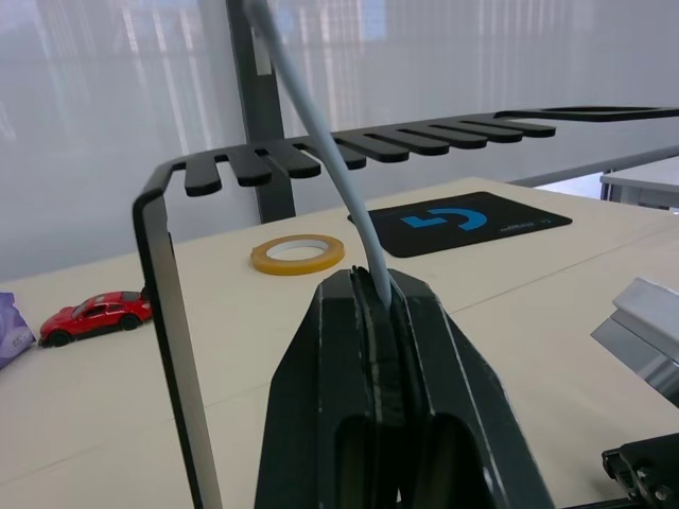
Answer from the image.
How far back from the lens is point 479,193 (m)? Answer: 0.731 m
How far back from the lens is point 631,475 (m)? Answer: 0.172 m
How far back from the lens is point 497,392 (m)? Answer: 0.061 m
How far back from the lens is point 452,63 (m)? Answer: 0.945 m
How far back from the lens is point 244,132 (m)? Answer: 0.788 m
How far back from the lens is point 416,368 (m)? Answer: 0.062 m
